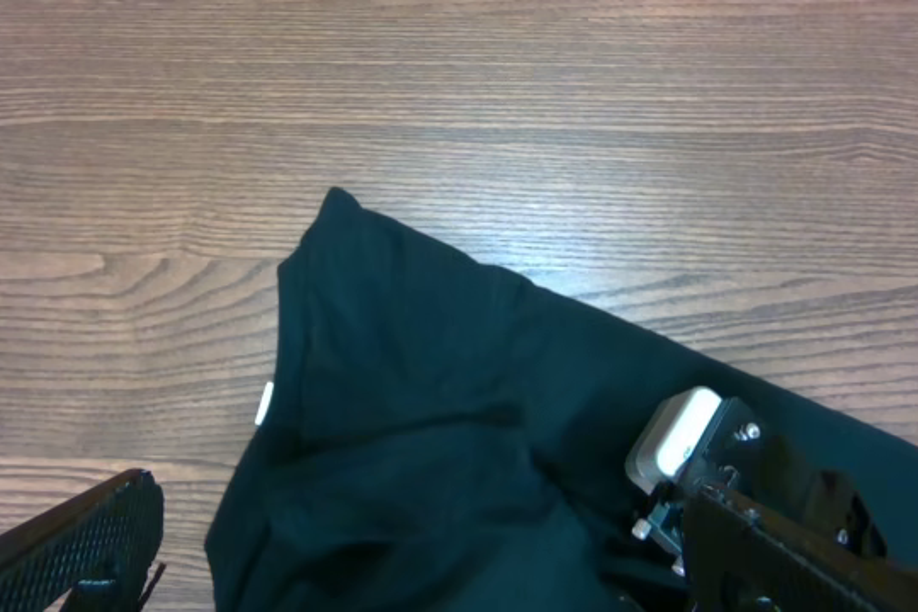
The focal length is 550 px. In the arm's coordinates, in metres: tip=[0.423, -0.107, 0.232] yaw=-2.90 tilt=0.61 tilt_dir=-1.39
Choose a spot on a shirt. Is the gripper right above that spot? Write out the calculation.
Shirt: pixel (425, 427)
Going straight down, the gripper lands at: (409, 426)
Gap right in the image: about 0.010 m
Gap up in the image: about -0.001 m
Image right, in the arm's axes = (cos(yaw), sin(yaw)) = (cos(-2.90), sin(-2.90)) = (-0.971, -0.239)
Image up, in the arm's axes = (-sin(yaw), cos(yaw)) = (0.239, -0.971)
Move = gap right * image right + gap up * image up = 0.010 * (-0.971, -0.239) + (-0.001) * (0.239, -0.971) = (-0.010, -0.001) m
New position = tip + move = (0.423, -0.107) + (-0.010, -0.001) = (0.413, -0.108) m
Distance to move = sqrt((-0.010)^2 + (-0.001)^2) = 0.010 m
Lined up (within 0.02 m)? 0.010 < 0.02, so yes
